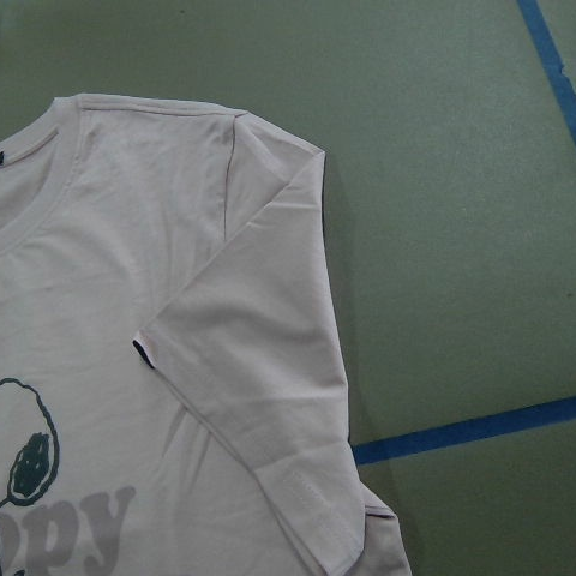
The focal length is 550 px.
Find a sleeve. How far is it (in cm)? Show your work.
Pixel: (244, 342)
Edges: (149, 361), (338, 339)
Span in pixels = sqrt((338 - 149)^2 + (361 - 339)^2) = 190 px
Actual span: about 11.2 cm
Distance from the camera = focal length * actual span / span in pixels = 550 * 11.2 / 190 = 32.4 cm
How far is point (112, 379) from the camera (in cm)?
33.0
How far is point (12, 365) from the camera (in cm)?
35.2
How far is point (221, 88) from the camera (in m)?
0.372
